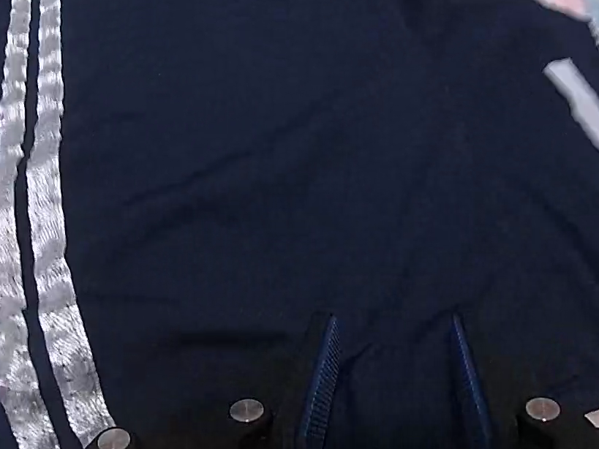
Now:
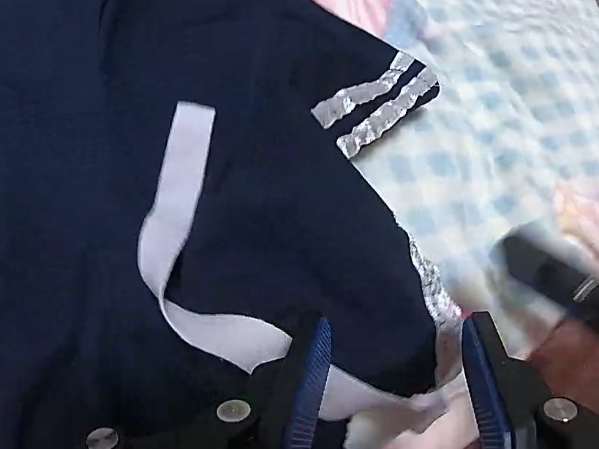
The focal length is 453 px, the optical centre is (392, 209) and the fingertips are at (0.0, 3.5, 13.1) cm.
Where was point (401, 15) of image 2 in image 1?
[597, 7]
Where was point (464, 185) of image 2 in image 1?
out of view
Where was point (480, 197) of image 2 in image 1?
out of view
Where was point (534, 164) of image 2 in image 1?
out of view
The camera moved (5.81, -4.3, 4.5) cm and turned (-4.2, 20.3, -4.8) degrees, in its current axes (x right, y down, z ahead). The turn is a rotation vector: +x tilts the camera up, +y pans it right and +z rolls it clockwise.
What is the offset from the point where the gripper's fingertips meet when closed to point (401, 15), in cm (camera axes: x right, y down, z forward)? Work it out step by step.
In image 1: (597, 7)
Lens distortion: too large to triangulate
Depth ~ 31.1 cm
Right of the camera ~ 0.7 cm
Down from the camera ~ -14.3 cm
Offset = (right, down, depth) - fingertips = (0.7, -14.3, 31.1) - (0.0, 3.5, 13.1) = (0.7, -17.8, 18.0) cm
Between the fingers? no
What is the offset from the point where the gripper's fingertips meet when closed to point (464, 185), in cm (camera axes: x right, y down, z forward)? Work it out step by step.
In image 1: out of view, so can't triangulate
Depth ~ 25.9 cm
Right of the camera = (x - centre x) * depth / focal length = (464 - 392) * 25.9 / 453 = 4.1 cm
Down from the camera = (y - centre y) * depth / focal length = (185 - 209) * 25.9 / 453 = -1.4 cm
Offset = (right, down, depth) - fingertips = (4.1, -1.4, 25.9) - (0.0, 3.5, 13.1) = (4.1, -4.9, 12.8) cm
Between the fingers? no
